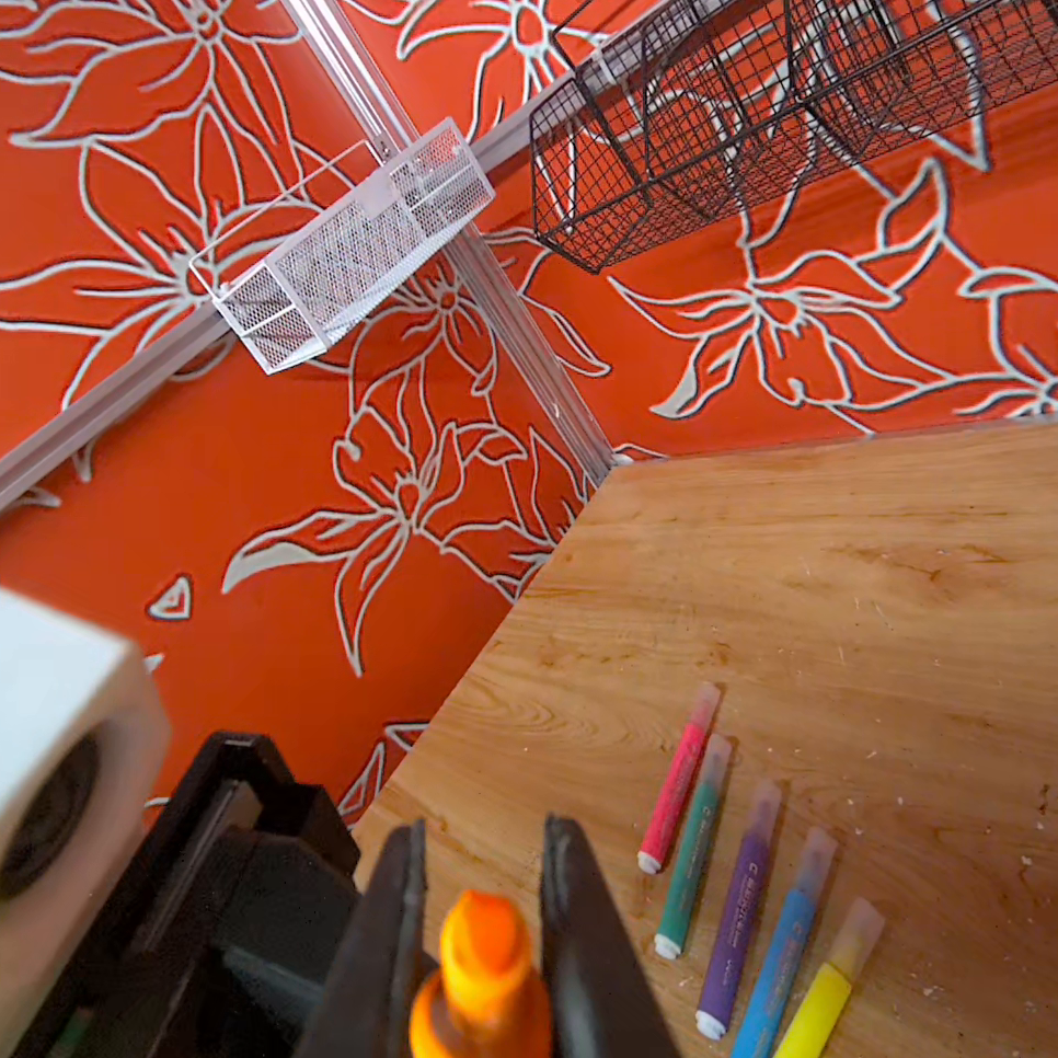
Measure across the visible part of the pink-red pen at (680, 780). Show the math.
True span ≈ 13.6 cm
Endpoints: (647, 872), (715, 685)
Span in pixels = √((715 - 647)² + (872 - 685)²) = 199 px
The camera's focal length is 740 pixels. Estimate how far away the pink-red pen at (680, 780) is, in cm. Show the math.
Depth = focal length × true span / span in pixels = 740 × 13.6 / 199 = 50.6 cm
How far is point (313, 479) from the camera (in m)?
0.76
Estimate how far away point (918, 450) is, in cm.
62.7
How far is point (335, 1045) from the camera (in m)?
0.06
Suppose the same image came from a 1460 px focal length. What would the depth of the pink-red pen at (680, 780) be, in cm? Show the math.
Depth = focal length × true span / span in pixels = 1460 × 13.6 / 199 = 99.8 cm
